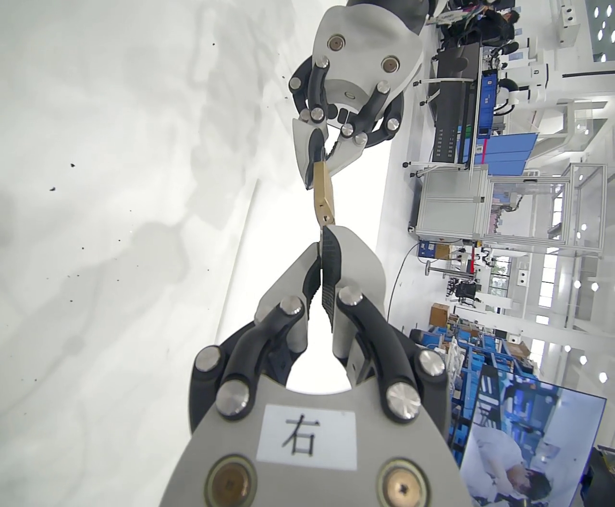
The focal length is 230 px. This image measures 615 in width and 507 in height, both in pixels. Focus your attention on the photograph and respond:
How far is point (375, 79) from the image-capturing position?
0.505 ft

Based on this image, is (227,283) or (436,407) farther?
(227,283)

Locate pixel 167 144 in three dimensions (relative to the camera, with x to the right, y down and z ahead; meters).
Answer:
(-0.125, -0.087, 0.196)

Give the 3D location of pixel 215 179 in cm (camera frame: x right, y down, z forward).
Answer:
(-9.7, -6.6, 23.2)

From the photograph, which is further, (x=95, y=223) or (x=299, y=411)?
(x=95, y=223)

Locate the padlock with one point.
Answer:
(324, 192)

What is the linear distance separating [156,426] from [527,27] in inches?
333.70

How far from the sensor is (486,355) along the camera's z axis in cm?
339.9

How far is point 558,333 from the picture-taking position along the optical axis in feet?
14.42

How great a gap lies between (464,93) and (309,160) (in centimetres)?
312.4

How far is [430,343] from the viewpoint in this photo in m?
3.29

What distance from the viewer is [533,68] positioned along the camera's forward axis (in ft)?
8.12

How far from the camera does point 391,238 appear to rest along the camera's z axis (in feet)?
8.17

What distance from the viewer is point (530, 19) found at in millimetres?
4413

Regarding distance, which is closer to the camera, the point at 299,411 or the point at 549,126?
the point at 299,411

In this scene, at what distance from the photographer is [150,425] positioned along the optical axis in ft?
0.67

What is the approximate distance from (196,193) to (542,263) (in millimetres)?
6960

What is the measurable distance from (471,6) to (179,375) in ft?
14.61
